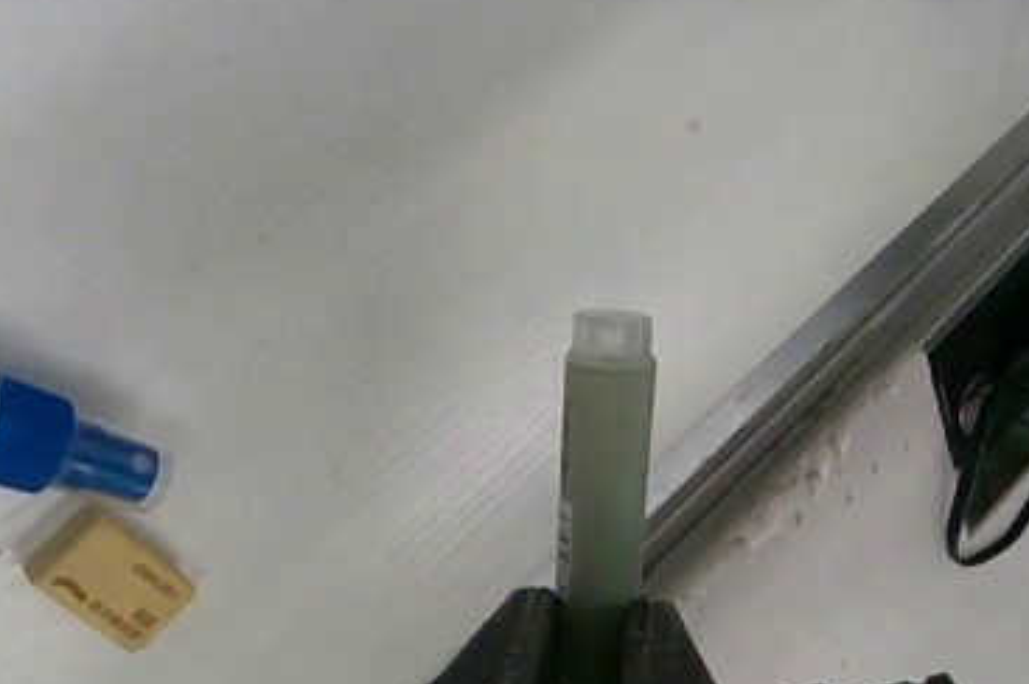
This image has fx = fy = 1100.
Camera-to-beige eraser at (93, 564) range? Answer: 253 mm.
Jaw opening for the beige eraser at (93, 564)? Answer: 22 mm.
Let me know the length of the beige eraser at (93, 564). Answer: 34 mm.
